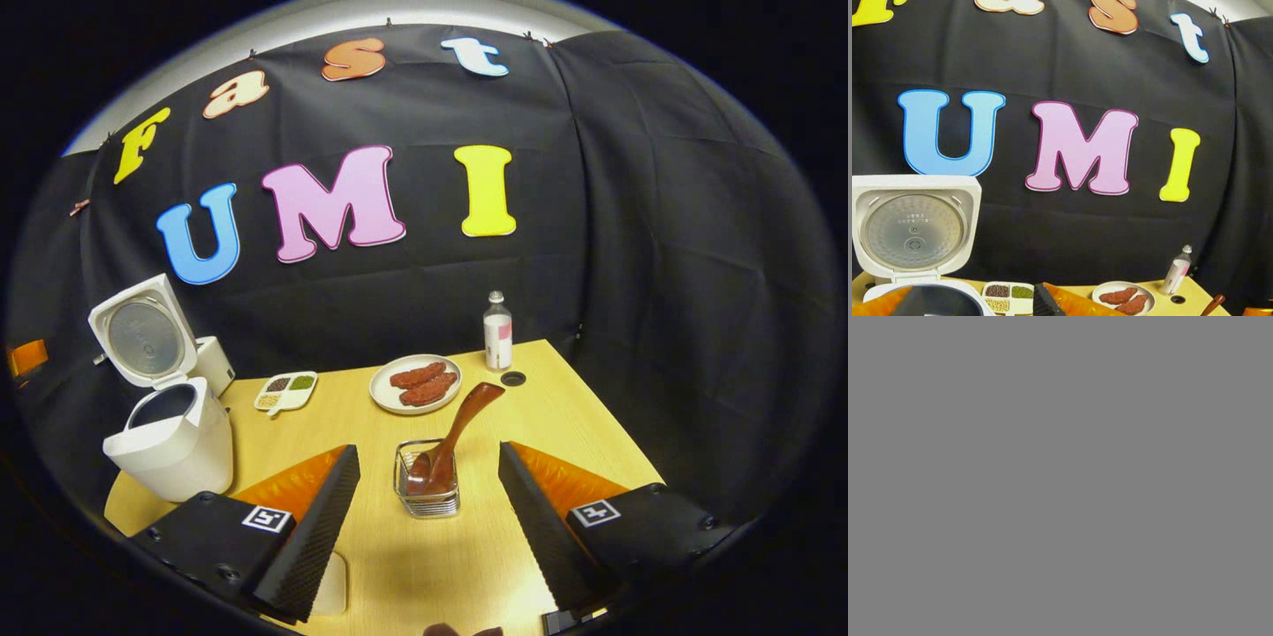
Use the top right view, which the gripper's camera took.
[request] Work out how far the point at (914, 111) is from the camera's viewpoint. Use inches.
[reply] Close to 25.8 inches.
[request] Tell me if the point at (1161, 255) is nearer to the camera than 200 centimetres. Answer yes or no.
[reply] yes
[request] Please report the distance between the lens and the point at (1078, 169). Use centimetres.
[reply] Around 80.3 centimetres.
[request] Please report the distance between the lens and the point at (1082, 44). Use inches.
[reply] Maybe 30.9 inches.
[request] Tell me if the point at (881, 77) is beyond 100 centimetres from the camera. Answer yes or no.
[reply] no
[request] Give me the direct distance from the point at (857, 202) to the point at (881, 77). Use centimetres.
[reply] About 53.6 centimetres, straight-line.
